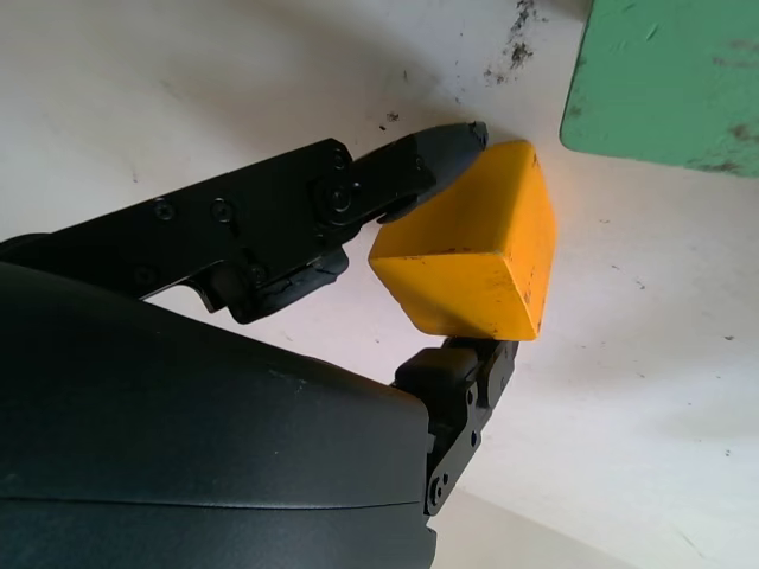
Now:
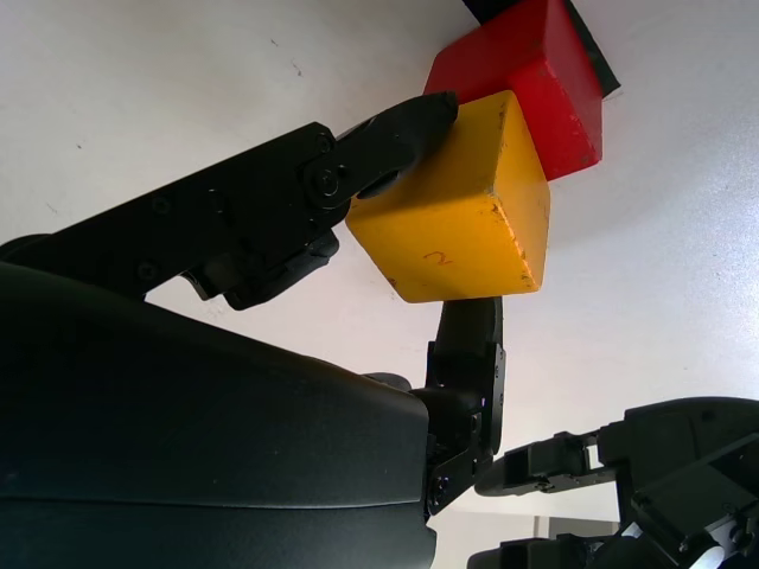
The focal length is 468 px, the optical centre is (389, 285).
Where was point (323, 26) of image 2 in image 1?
[684, 252]
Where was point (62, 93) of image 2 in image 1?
[370, 310]
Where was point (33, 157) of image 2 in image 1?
[335, 347]
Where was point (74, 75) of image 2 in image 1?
[384, 299]
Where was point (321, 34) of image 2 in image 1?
[681, 258]
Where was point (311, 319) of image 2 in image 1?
[603, 462]
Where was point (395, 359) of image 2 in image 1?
[716, 504]
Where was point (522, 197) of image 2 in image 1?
moved
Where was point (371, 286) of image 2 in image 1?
[696, 445]
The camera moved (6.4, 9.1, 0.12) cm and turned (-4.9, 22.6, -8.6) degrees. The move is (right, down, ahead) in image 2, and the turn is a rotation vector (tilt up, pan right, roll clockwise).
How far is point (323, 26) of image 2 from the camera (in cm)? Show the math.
In image 1: (684, 252)
Lens distortion: small
Without the rotation = (684, 252) rotated by (4.9, -22.6, 8.6) degrees = (474, 245)
Shift in y = 245 − 26 = 219 px
Pixels from centre = 245 − 285 = -40 px
Depth = (focal length × move down − pixels from centre × move ahead) ÷ shift = (468 × 9.1 − (-40) × 0.12) ÷ 219 = (4258.8 − (-4.8)) ÷ 219 = 4263.6 ÷ 219 = 19.5 cm
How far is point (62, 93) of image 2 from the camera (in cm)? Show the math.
In image 1: (370, 310)
Lens distortion: small
Without the rotation = (370, 310) rotated by (4.9, -22.6, 8.6) degrees = (171, 252)
Shift in y = 252 − 93 = 159 px
Pixels from centre = 252 − 285 = -33 px
Depth = (focal length × move down − pixels from centre × move ahead) ÷ shift = (468 × 9.1 − (-33) × 0.12) ÷ 159 = (4258.8 − (-3.96)) ÷ 159 = 4262.76 ÷ 159 = 26.8 cm
